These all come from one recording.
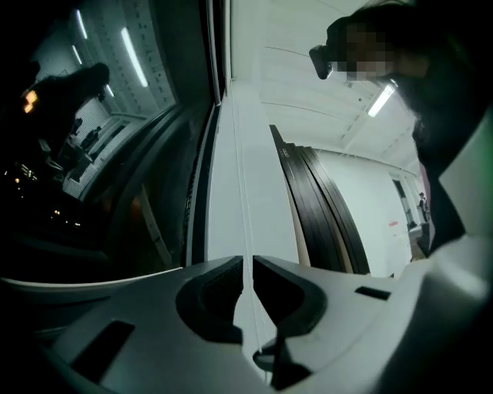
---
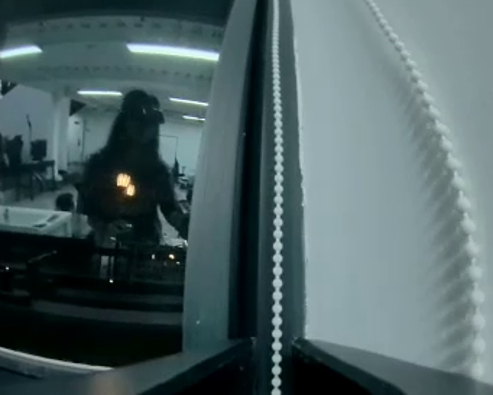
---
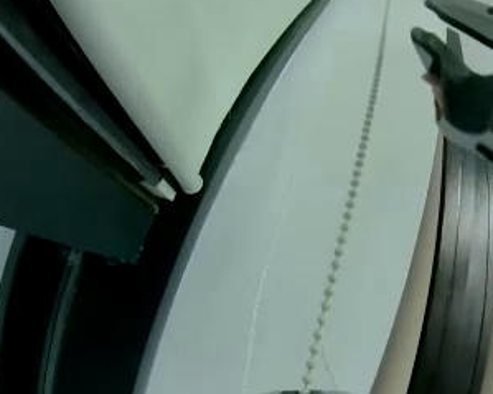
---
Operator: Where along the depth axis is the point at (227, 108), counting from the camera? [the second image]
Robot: 16.8cm.
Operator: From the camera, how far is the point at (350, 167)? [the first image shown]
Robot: 208.9cm.
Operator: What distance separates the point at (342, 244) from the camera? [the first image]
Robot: 48.2cm.
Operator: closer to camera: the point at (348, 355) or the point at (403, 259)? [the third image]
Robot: The point at (348, 355).
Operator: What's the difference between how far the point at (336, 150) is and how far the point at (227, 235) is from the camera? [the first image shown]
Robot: 175.4cm.
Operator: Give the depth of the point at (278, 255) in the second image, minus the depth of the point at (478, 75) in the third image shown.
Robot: -4.1cm.
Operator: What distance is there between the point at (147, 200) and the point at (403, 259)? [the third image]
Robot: 29.2cm.
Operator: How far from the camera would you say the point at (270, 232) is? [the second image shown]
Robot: 12.3cm.
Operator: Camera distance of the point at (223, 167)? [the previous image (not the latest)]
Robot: 15.3cm.
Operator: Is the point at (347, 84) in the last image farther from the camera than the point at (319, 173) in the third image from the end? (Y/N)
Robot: N.
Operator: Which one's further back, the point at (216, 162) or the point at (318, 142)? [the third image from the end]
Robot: The point at (318, 142).
